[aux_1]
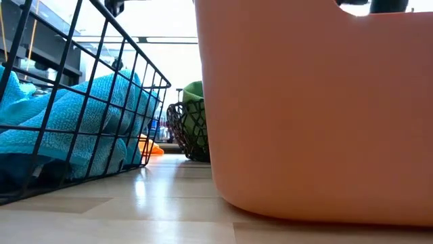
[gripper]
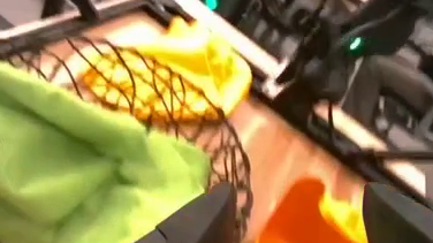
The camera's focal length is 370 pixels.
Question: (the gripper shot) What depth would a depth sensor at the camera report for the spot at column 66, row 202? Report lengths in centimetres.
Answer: 34.8cm or so.

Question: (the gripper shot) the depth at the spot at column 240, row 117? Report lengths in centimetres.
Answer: That's 67.7cm.

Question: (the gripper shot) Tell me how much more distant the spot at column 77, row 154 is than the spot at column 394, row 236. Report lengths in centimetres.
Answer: About 28.7cm.

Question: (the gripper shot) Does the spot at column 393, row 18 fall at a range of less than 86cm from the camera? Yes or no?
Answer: yes

